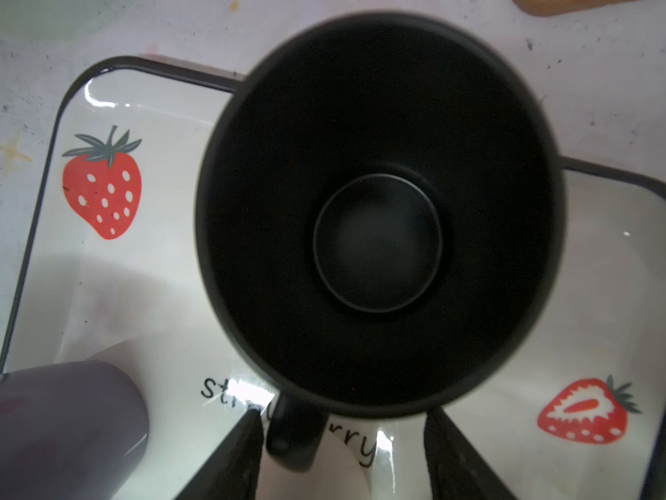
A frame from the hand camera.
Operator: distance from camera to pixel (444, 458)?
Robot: 2.9 inches
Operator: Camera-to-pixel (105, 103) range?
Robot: 7.1 inches
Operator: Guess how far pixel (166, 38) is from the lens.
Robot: 7.4 inches
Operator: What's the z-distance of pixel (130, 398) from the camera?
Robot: 6.5 inches
